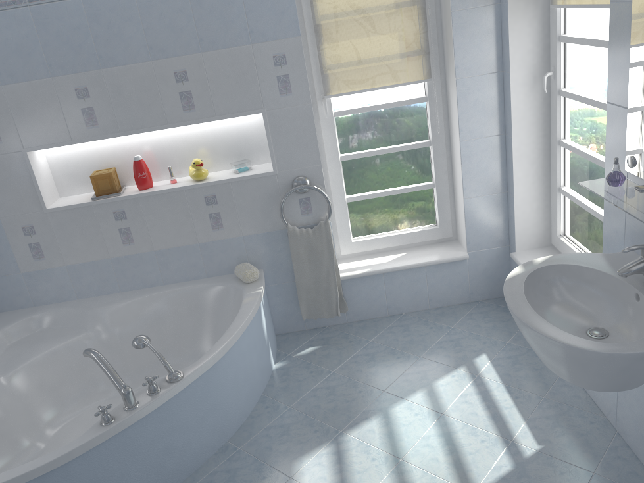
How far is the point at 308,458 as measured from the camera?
2.54m

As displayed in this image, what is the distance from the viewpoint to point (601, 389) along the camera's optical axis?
1695 mm

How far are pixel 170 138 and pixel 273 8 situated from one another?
0.92m

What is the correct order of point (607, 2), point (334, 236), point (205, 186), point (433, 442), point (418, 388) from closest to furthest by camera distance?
point (607, 2) → point (433, 442) → point (418, 388) → point (205, 186) → point (334, 236)

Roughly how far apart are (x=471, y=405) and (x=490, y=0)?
6.47ft

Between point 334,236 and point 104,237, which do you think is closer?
point 104,237

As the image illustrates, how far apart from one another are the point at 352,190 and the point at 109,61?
58.1 inches

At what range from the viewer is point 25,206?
124 inches

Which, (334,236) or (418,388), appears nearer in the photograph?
(418,388)

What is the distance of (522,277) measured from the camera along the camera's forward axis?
2002 millimetres

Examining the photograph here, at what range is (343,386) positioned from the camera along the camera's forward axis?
2.97 m

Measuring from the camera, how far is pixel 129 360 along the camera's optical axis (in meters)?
3.21

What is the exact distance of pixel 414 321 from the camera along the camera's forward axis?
3441 millimetres

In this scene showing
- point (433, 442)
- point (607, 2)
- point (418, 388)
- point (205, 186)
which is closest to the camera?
point (607, 2)

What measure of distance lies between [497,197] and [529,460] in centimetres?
149

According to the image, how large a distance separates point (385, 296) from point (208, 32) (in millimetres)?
1760

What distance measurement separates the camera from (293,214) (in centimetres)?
327

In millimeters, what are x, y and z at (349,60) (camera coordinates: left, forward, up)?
(-149, 3137, 972)

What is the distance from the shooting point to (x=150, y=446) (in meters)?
2.38

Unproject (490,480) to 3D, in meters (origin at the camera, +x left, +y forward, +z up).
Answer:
(-0.66, 2.28, -0.93)

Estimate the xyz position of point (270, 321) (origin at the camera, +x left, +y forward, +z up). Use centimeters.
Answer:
(29, 333, -46)

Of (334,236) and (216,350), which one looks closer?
(216,350)

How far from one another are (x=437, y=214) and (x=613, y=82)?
1.61 metres
